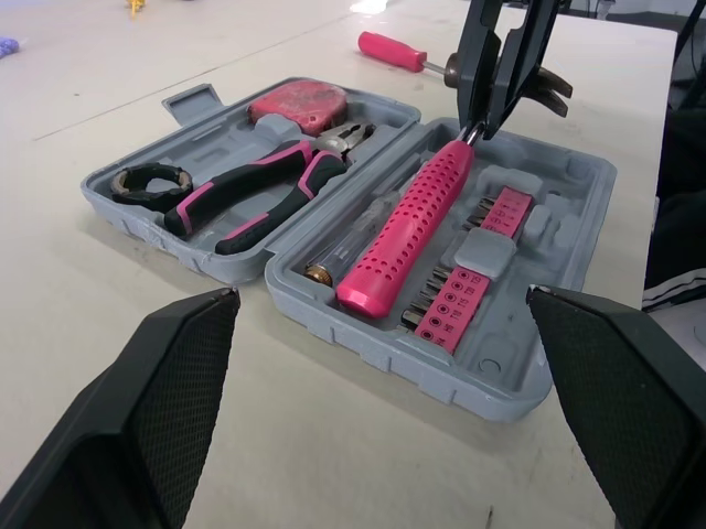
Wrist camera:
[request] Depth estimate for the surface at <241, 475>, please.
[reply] ~141mm.
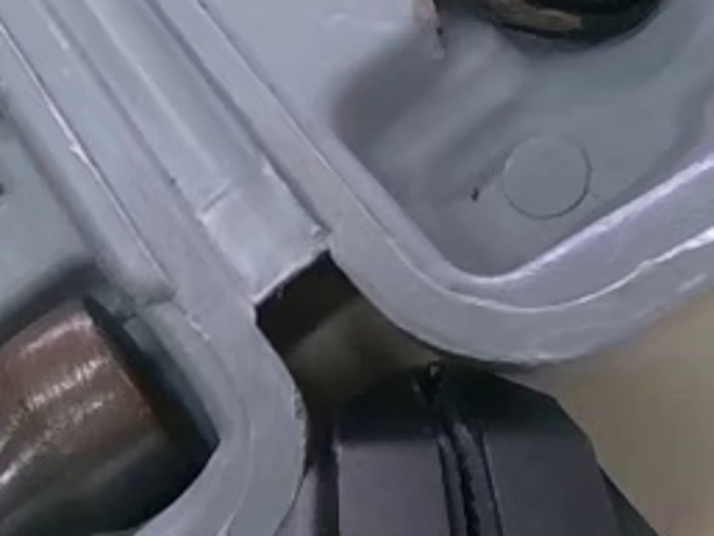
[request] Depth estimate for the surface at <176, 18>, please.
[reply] ~102mm.
